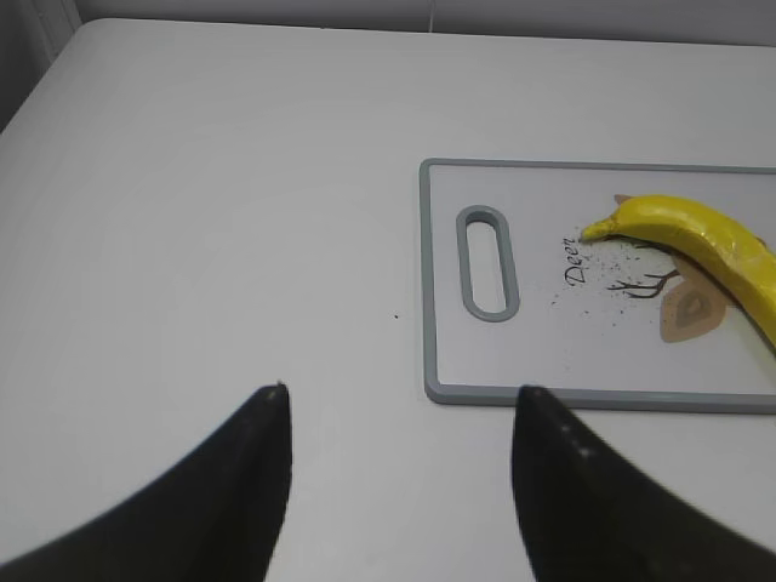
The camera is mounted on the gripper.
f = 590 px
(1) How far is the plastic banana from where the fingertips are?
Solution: 14.9 inches.
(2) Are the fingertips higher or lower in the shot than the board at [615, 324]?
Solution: Lower.
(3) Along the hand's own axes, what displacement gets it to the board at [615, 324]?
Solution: Right by 5.9 inches, down by 4.1 inches and forward by 10.6 inches.
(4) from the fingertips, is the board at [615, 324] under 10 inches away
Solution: No.
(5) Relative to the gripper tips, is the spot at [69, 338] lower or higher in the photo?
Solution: Higher.
